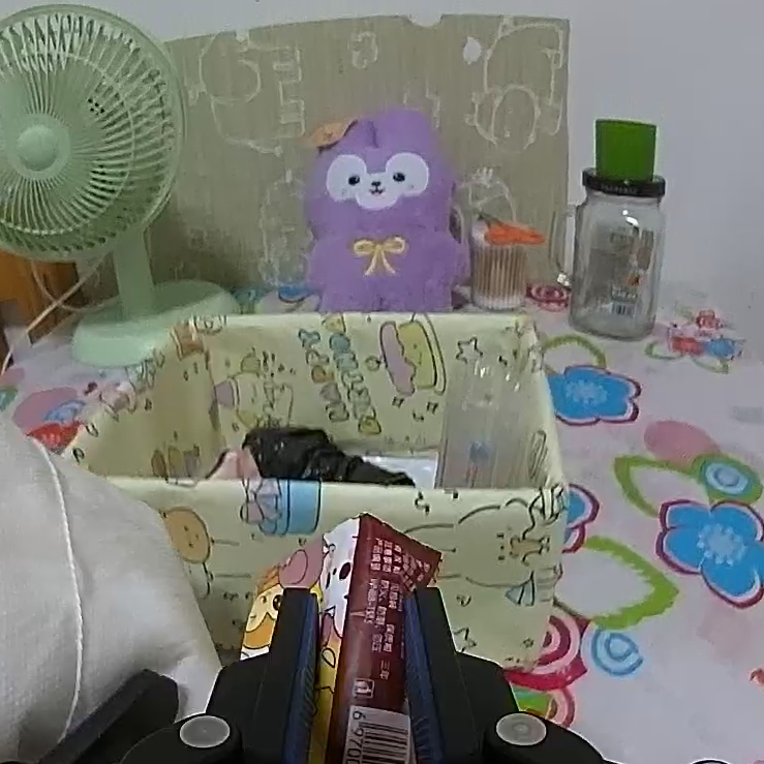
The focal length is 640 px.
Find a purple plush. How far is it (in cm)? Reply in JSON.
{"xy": [376, 189], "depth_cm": 52.0}
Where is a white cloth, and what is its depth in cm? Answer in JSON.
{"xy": [27, 586], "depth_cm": 10.9}
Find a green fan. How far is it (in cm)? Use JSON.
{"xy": [61, 115], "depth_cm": 38.5}
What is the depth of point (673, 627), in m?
0.263
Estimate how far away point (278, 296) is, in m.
0.654
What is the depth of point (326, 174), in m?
0.539
